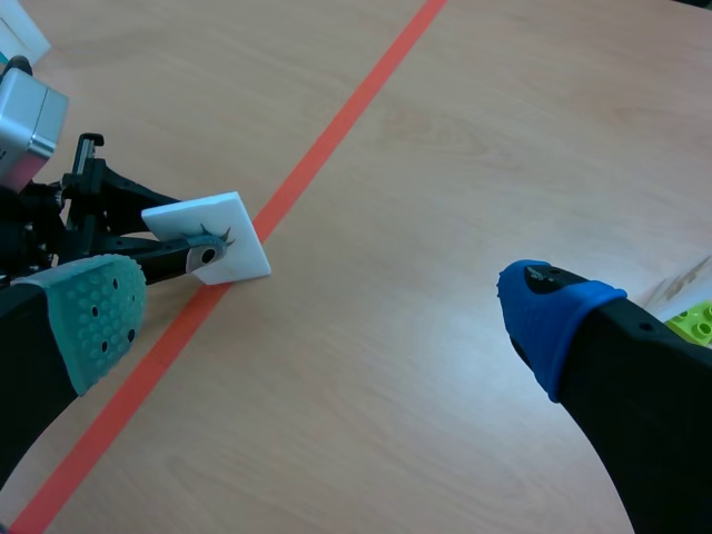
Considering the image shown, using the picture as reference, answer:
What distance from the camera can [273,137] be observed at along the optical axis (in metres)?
0.41

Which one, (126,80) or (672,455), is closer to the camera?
(672,455)

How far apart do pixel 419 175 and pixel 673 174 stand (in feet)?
0.71

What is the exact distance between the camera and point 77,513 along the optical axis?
274 mm

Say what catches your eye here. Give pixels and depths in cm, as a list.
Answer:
- card (211, 228): 27.9 cm
- green brick (692, 324): 29.0 cm

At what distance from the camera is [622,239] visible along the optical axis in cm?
34.3

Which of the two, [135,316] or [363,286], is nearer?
[135,316]

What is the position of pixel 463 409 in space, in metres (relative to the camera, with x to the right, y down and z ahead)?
(0.067, 0.098, 0.292)

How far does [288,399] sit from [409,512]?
0.347 feet

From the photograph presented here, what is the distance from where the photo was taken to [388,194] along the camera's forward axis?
1.222ft

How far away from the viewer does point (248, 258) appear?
1.034ft

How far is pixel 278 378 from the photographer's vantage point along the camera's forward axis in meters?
0.31

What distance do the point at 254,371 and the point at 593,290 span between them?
266 millimetres

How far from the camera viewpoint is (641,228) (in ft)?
1.14

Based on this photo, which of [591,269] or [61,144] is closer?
[591,269]

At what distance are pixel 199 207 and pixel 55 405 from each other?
19.0 centimetres

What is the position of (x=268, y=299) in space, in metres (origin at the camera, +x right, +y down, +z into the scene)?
(-0.072, 0.027, 0.335)

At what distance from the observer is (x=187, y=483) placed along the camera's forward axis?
0.918 feet
